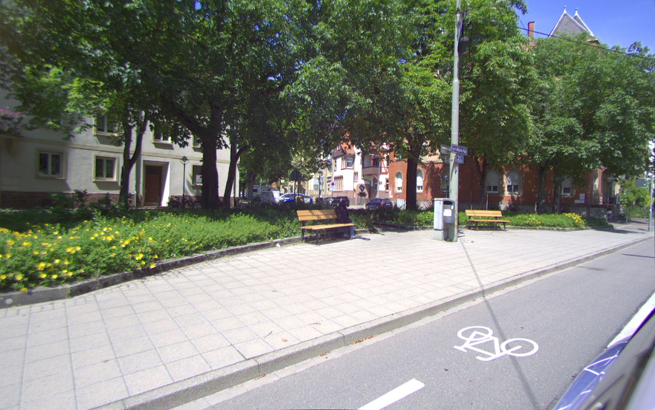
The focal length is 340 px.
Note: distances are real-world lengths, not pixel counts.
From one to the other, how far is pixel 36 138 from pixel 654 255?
29222 mm

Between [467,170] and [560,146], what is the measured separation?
57.3ft

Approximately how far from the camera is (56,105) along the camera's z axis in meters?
16.0

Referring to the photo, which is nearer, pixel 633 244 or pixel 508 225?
pixel 633 244

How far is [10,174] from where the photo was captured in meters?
19.2

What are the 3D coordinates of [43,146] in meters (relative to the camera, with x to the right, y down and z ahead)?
(-16.85, -3.19, 20.42)

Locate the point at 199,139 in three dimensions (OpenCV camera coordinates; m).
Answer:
(-4.23, -2.01, 11.57)

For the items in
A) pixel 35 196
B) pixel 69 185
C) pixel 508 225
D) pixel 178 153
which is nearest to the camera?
pixel 508 225

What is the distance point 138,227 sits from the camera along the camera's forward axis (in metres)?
6.24

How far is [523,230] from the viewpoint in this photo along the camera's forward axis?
48.7 ft

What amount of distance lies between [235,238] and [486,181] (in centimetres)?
3439

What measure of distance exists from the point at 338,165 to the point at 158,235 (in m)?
58.8

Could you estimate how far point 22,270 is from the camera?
3.98m

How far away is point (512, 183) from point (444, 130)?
26.0m

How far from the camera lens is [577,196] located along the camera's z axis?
109 ft

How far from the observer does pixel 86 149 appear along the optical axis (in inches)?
875

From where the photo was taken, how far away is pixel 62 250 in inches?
175

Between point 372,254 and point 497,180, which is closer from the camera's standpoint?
point 372,254

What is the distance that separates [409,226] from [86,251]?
1106cm

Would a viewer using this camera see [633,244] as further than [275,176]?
No

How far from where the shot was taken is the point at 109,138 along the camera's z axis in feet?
67.6

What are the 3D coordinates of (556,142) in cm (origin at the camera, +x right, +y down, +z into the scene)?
(1338, -323, 1943)

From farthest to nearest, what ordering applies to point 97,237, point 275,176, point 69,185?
point 275,176
point 69,185
point 97,237
